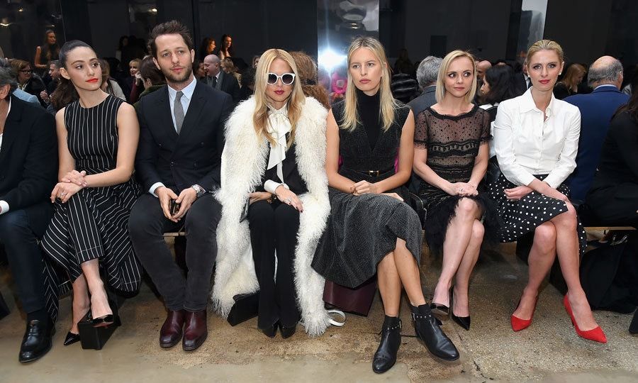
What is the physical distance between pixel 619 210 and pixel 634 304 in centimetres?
61

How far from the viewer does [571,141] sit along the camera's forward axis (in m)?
2.85

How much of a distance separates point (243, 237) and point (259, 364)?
0.71 metres

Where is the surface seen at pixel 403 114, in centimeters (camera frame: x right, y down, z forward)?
(52, -48, 282)

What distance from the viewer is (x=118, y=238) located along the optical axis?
8.82 feet

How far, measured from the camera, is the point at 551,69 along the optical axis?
2.78 m

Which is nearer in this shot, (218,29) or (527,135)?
(527,135)

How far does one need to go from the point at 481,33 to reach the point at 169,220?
24.7 ft

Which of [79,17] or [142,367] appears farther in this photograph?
[79,17]

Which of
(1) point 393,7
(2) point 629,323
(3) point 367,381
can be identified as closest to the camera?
(3) point 367,381

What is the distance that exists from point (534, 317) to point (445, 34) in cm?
686

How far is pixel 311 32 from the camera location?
8.38 meters

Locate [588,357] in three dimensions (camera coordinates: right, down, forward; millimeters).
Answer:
(1438, 882, 2410)

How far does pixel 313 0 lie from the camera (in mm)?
8328

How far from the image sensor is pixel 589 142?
10.6ft

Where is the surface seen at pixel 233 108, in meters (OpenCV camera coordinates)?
(-0.56, -0.55, 2.99)

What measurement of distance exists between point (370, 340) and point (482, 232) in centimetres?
91

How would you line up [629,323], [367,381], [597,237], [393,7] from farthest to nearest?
[393,7]
[597,237]
[629,323]
[367,381]

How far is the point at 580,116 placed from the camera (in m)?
2.85

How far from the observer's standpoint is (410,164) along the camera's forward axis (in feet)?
9.40

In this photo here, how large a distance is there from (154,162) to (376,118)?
1.46 metres

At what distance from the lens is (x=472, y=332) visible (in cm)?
265

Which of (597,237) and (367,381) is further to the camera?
(597,237)
